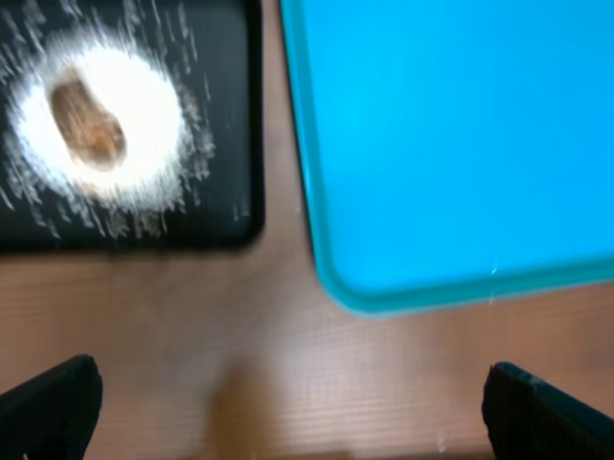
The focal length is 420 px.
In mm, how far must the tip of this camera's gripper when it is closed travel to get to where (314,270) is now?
244

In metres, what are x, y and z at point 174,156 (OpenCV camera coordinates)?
(-0.098, -0.055, 0.306)

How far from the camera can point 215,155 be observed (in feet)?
1.019

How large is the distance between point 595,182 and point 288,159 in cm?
25.6

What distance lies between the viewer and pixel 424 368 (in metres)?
0.367

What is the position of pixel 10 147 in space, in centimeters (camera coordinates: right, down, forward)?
(-21.5, -6.0, 29.2)

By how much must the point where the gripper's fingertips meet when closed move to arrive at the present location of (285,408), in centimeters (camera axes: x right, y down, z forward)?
(-1.5, 12.1, 26.4)

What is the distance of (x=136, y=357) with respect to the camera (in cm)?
33.6

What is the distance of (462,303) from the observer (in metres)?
0.359

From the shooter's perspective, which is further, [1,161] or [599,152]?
[599,152]

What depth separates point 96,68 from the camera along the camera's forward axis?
287 mm

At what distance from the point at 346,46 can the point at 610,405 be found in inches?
15.94

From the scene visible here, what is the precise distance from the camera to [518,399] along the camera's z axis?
3.26 inches

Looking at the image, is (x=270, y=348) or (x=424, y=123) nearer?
(x=424, y=123)

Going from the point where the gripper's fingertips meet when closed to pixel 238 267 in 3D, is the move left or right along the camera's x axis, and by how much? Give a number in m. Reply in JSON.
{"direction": "left", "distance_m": 0.051}

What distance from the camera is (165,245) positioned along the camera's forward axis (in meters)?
0.318

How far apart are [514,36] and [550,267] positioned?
0.191m

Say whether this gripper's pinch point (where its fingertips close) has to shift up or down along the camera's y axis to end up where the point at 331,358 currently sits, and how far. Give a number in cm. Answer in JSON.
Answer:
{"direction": "down", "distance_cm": 7.6}

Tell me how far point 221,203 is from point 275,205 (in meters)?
0.041

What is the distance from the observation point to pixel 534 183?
13.51 inches

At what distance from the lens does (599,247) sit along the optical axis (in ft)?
1.184

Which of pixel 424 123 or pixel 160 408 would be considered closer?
pixel 424 123

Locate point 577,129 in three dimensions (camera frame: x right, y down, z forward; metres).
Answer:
(0.218, -0.081, 0.338)

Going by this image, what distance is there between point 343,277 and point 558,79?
0.754 feet

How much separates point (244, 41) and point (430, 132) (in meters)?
0.155
